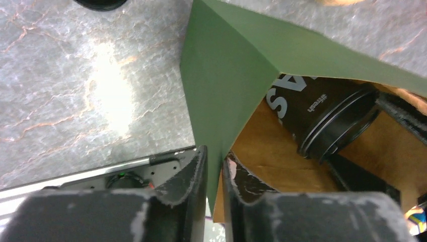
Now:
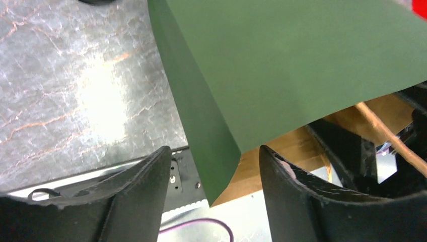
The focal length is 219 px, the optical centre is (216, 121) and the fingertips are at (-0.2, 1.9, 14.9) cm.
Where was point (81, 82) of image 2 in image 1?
[88, 85]
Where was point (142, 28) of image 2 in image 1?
[148, 32]
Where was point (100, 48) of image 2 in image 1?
[106, 52]
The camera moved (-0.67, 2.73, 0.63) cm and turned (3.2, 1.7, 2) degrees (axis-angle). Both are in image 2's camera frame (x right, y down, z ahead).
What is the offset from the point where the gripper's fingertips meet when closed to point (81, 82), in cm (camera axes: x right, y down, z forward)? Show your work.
Same point in image 1: (88, 85)
Lens distortion: small
With the camera's turn undone = (88, 85) rotated by (-3.2, -1.7, -2) degrees = (79, 102)
Disparity in y = 102 - 82 = 20 px
Pixels from centre = 102 - 121 = -19 px
Depth = (focal length × move down - pixels from centre × move ahead) / disparity = (219 × 2.73 - (-19) × 0.63) / 20 = (597.87 - (-11.97)) / 20 = 609.84 / 20 = 30.5 cm
Right of the camera ≈ -19.1 cm
Down from the camera ≈ -5.5 cm
From the fingertips = (right, down, depth) - fingertips = (-19.1, -5.5, 30.5) - (-0.2, 1.9, 14.9) = (-18.9, -7.4, 15.6) cm
Between the fingers? no
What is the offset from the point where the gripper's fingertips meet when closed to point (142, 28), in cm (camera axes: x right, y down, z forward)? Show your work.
Same point in image 1: (148, 32)
Lens distortion: small
With the camera's turn undone = (148, 32) rotated by (-3.2, -1.7, -2) degrees = (139, 48)
Disparity in y = 48 - 28 = 20 px
Pixels from centre = 48 - 121 = -73 px
Depth = (focal length × move down - pixels from centre × move ahead) / disparity = (219 × 2.73 - (-73) × 0.63) / 20 = (597.87 - (-45.99)) / 20 = 643.86 / 20 = 32.2 cm
Right of the camera ≈ -11.0 cm
Down from the camera ≈ -13.8 cm
From the fingertips = (right, down, depth) - fingertips = (-11.0, -13.8, 32.2) - (-0.2, 1.9, 14.9) = (-10.8, -15.7, 17.3) cm
Between the fingers? no
